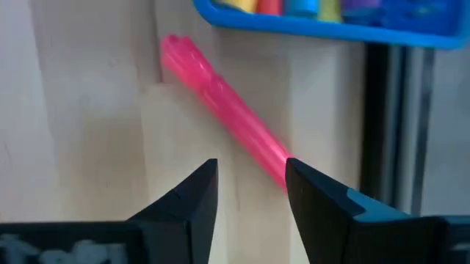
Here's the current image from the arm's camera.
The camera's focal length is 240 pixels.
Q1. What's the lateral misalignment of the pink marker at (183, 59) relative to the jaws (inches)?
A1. left 1.5in

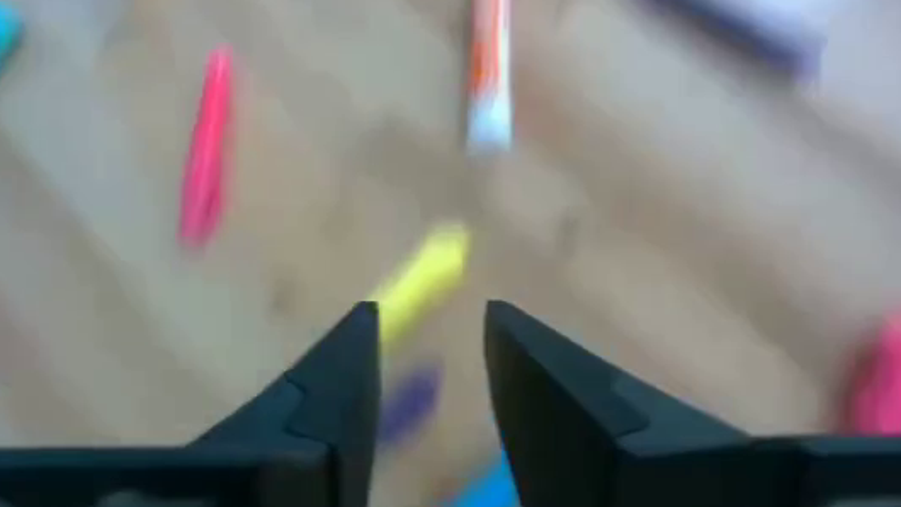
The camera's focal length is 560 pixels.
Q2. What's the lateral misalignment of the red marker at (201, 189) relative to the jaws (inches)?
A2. left 3.6in

